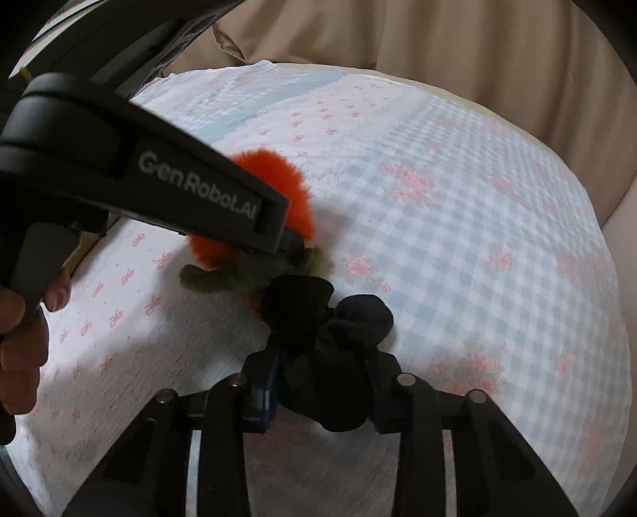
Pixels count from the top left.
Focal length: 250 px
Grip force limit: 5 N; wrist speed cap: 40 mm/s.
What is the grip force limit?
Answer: 5 N
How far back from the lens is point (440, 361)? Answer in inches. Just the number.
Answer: 4.2
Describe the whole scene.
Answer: A rounded, fabric-covered surface with pale blue gingham and pink floral patterns sits in front of beige upholstery or cloth. Black gripper jaws hold a soft black item at the bottom, while a second black device labelled GenRobot.AI reaches in from the left, held by a hand. A fluffy orange object with green parts is by the tip of that device.
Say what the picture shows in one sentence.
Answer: A gripper's jaws hold a bunched black item above a patterned cushion-like surface, beside a fluffy orange and green object and another black device.
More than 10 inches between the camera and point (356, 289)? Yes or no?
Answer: No
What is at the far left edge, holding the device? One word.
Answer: Hand
